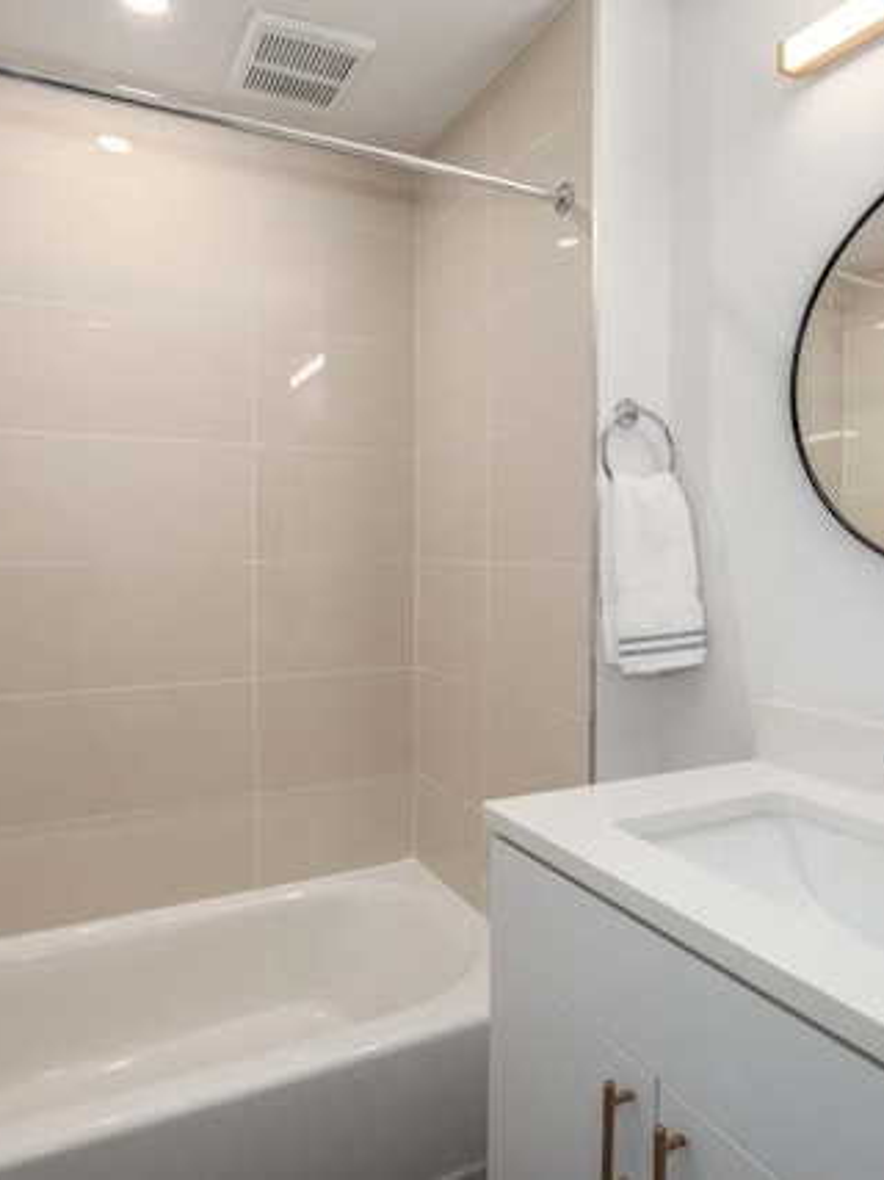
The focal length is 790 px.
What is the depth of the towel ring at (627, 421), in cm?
152.7
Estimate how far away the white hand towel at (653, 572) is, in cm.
144.2
